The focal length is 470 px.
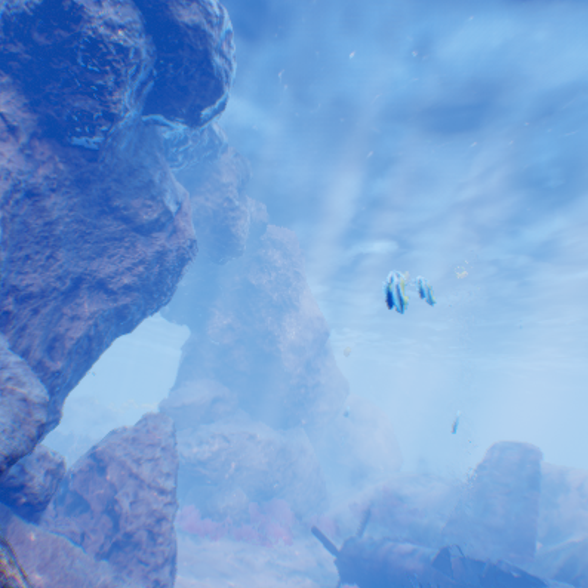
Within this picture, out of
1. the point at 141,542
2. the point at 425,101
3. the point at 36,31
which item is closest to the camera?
the point at 36,31

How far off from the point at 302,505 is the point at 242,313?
899 cm

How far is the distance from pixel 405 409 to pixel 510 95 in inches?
1927

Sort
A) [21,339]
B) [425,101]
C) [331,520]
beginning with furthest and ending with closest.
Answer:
[331,520], [425,101], [21,339]

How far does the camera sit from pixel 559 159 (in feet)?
51.8

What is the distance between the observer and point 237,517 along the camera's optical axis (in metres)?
17.3

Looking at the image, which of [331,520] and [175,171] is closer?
[175,171]

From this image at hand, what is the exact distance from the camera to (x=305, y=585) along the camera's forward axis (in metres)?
14.1

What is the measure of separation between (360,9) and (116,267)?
801 cm

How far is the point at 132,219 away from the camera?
946 centimetres

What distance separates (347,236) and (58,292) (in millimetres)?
16694

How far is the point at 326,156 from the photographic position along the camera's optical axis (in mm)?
16627

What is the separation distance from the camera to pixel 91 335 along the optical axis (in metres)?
9.07

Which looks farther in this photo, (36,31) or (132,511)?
(132,511)

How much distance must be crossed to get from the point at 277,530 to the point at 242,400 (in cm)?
700

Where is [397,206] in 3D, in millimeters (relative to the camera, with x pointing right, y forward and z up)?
(4283, 19852, 3704)

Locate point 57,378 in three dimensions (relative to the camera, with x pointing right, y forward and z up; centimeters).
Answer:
(-423, 833, -148)

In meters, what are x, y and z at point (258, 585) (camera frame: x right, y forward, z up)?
(-1.03, 13.56, -8.04)

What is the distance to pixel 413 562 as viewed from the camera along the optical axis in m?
12.2

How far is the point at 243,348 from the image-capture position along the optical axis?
22.6 m

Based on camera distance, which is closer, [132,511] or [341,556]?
[132,511]

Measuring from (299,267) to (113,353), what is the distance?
6327cm

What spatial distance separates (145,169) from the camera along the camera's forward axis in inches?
373
